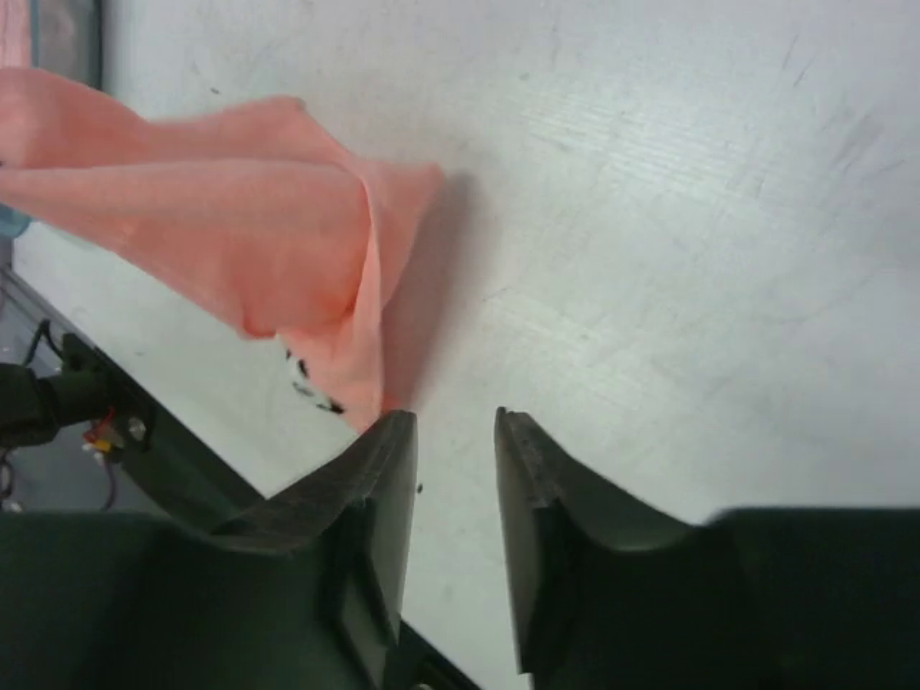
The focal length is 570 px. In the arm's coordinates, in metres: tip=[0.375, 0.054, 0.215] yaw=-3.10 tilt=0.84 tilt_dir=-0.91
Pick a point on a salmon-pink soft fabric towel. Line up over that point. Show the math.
Salmon-pink soft fabric towel: pixel (282, 230)
Going straight down, the gripper lands at: (651, 308)
Gap right in the picture: about -0.179 m
Gap up in the picture: about 0.043 m
Picture right, in the arm's axes = (cos(yaw), sin(yaw)) = (cos(-3.10), sin(-3.10)) = (-0.999, -0.042)
Picture up, in the arm's axes = (-sin(yaw), cos(yaw)) = (0.042, -0.999)
Move = gap right * picture right + gap up * picture up = -0.179 * (-0.999, -0.042) + 0.043 * (0.042, -0.999) = (0.181, -0.035) m
New position = tip + move = (0.375, 0.054) + (0.181, -0.035) = (0.556, 0.019) m
Length of the move = sqrt(0.181^2 + (-0.035)^2) = 0.184 m
Lined up before the move (within 0.02 m)? 0.184 >= 0.02, so no
